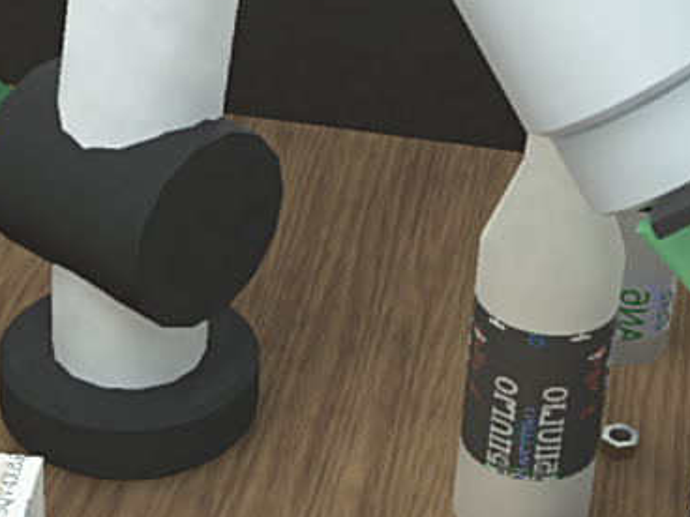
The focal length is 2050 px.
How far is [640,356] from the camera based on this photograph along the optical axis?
1018 millimetres

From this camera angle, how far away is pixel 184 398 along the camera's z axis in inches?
36.15

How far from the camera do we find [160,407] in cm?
91.2

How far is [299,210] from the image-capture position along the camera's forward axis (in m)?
1.12

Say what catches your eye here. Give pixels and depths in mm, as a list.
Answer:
- bottle (537, 360): 842 mm
- nut (619, 443): 952 mm

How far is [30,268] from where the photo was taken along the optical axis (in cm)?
106.2

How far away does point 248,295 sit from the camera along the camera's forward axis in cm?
105.3

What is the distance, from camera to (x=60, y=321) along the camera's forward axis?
921 millimetres
